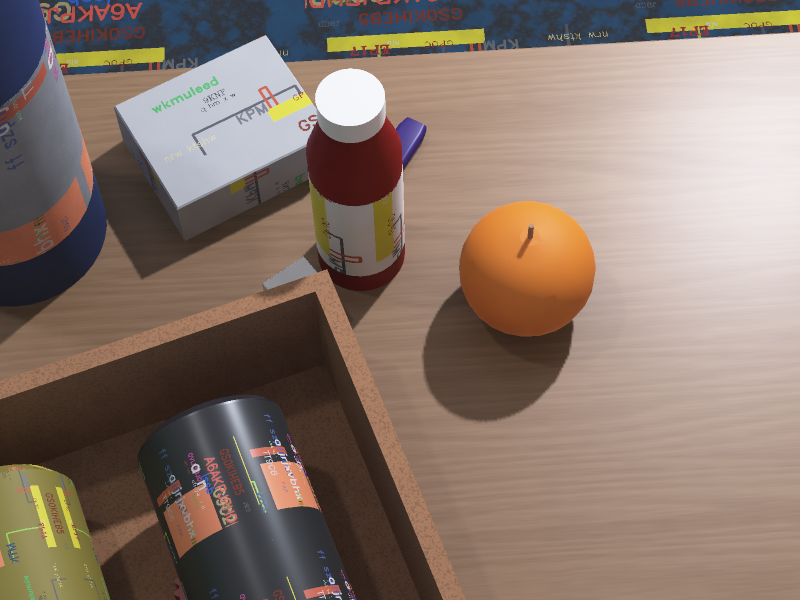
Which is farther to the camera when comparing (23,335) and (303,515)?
(23,335)

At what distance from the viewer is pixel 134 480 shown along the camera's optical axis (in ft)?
2.602

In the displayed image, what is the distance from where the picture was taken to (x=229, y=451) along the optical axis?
711 millimetres

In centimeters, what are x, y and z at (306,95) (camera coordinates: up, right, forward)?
(10.3, -4.7, 86.1)

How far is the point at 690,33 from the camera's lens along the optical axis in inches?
70.10

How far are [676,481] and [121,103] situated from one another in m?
0.331

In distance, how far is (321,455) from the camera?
2.617 feet

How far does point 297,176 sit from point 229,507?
0.221m

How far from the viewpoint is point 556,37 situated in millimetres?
1781

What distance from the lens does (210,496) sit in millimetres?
704

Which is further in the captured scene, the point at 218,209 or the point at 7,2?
the point at 218,209

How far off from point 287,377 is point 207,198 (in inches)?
3.84

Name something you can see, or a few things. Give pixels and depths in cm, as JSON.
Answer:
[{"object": "bottle", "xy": [356, 182], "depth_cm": 75.8}]

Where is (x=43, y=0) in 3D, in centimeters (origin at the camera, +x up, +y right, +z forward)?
(31.7, -37.8, 181.5)

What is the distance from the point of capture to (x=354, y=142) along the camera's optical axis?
73.9cm

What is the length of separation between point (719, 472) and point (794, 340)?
0.080 m

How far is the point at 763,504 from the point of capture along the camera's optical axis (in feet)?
2.577

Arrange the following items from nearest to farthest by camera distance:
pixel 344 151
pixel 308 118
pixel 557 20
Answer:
pixel 344 151 → pixel 308 118 → pixel 557 20
